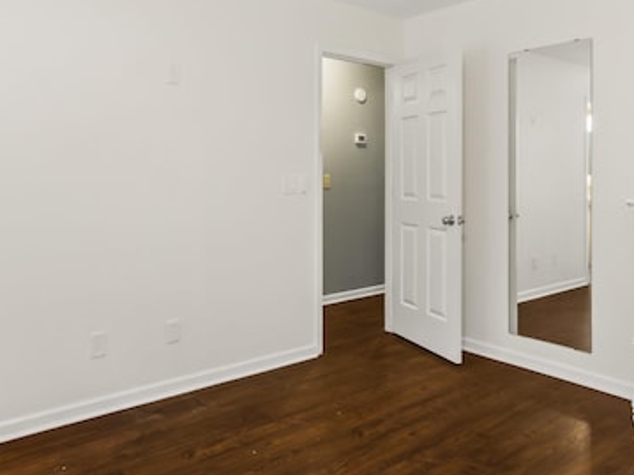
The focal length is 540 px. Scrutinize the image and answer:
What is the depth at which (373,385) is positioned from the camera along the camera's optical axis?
10.7ft

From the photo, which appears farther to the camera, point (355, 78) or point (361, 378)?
point (355, 78)

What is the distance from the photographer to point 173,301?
3.03 metres

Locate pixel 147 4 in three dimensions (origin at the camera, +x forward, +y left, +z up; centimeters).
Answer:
(278, 90, 124)

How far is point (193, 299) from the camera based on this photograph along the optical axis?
311cm

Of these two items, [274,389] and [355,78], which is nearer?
[274,389]

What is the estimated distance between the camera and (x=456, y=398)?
122 inches

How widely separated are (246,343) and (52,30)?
6.68 ft

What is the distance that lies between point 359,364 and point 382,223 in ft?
7.44

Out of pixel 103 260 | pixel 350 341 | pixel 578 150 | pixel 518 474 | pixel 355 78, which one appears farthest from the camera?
pixel 355 78

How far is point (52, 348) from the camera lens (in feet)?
8.61

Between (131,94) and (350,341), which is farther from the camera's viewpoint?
(350,341)

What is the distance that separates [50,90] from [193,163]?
2.73 feet

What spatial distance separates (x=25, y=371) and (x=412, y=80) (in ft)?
9.77

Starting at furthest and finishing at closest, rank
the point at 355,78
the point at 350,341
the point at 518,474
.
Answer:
the point at 355,78, the point at 350,341, the point at 518,474

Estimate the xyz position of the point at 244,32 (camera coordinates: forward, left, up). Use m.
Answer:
(3.19, 0.44, 1.24)

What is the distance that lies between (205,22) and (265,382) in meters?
2.13

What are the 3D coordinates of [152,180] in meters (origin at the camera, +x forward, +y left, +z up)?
(2.89, 0.89, 0.31)

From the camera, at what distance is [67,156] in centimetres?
258

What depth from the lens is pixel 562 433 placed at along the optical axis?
270 centimetres

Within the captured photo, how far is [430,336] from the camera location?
3826 mm

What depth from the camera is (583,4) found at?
3.14 m

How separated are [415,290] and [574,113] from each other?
155cm
